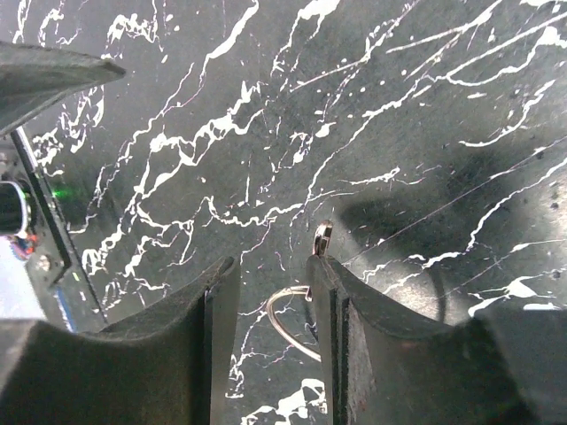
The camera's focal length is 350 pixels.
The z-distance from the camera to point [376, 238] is 19.0cm.
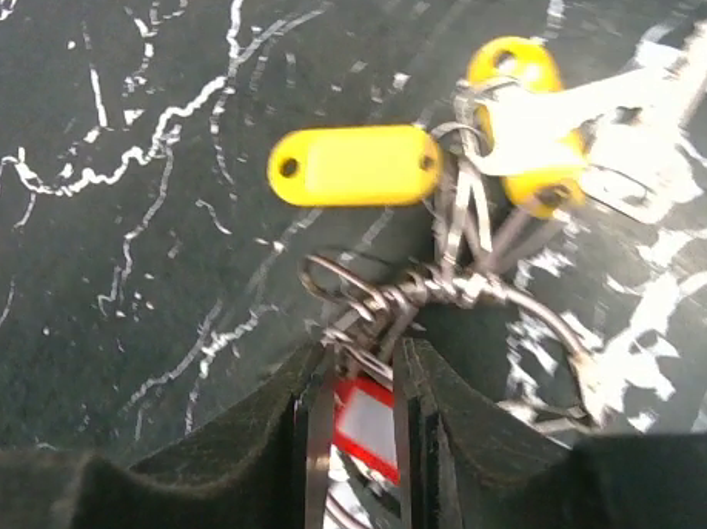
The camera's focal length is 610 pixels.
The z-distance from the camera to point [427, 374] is 11.5cm.
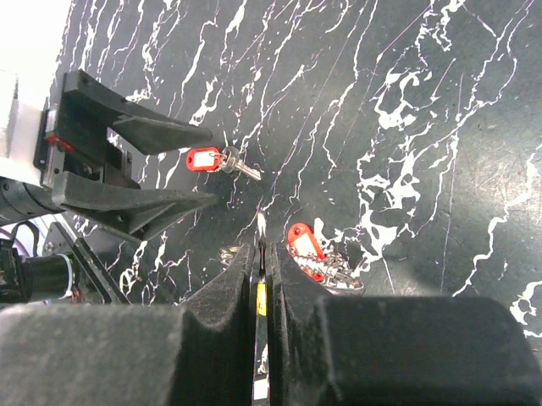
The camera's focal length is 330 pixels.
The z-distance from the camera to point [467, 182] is 20.7cm.
